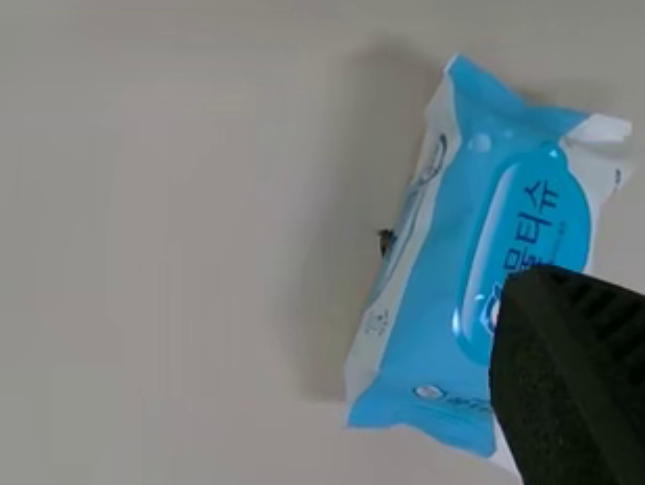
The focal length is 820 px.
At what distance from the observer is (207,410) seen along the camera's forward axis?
318 millimetres

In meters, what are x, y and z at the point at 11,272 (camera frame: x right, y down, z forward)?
(-0.119, 0.012, 0.302)

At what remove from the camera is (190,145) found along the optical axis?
32.6 cm

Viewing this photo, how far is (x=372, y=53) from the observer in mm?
351

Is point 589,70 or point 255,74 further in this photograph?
point 589,70

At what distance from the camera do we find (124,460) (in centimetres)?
30.7

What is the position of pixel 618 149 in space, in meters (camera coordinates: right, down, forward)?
(0.133, -0.042, 0.377)

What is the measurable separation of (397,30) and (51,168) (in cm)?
15.8

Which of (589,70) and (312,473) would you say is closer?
(312,473)

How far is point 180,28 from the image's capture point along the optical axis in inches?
12.96

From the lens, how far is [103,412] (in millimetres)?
307

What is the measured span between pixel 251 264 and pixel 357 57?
0.100 meters

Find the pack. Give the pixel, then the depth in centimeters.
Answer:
(485, 256), 29.5 centimeters

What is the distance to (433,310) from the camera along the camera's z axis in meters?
0.294

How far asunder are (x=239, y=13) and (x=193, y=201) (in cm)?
8.2

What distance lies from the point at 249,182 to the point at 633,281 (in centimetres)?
17.8

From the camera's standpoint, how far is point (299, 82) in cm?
34.1
